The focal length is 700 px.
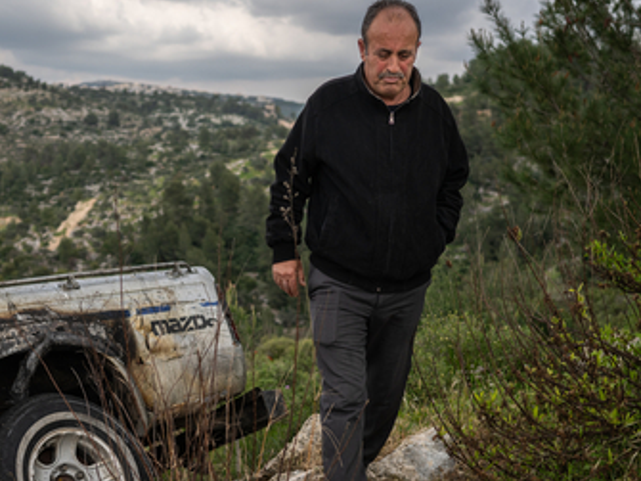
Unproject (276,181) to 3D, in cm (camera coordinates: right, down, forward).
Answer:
(-20, -26, 316)

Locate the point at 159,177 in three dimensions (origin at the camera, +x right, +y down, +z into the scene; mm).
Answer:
(-13504, -5266, 58434)

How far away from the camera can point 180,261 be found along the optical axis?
430 cm

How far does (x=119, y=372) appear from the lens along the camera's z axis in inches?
145

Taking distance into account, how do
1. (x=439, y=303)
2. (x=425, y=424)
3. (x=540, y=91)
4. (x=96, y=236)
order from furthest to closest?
(x=96, y=236), (x=439, y=303), (x=540, y=91), (x=425, y=424)

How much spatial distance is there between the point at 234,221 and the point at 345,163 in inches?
1719

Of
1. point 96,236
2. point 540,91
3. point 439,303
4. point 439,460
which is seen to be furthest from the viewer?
point 96,236

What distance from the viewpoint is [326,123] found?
3.10 metres

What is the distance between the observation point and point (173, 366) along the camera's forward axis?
3.86 metres

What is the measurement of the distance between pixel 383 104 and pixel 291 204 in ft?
1.91

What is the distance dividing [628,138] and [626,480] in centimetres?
362

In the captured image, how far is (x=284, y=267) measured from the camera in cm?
316

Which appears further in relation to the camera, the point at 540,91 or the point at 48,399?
the point at 540,91

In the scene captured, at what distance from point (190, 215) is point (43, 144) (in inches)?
1514

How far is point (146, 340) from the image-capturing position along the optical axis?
151 inches

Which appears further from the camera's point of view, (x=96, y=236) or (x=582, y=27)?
(x=96, y=236)

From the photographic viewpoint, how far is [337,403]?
2937 mm

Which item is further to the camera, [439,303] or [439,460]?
[439,303]

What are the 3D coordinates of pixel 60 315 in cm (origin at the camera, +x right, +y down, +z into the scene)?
(-139, 40, 362)

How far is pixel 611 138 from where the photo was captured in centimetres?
607

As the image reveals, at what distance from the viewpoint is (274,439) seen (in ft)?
18.5

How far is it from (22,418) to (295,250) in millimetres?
1526

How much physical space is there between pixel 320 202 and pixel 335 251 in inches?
10.6
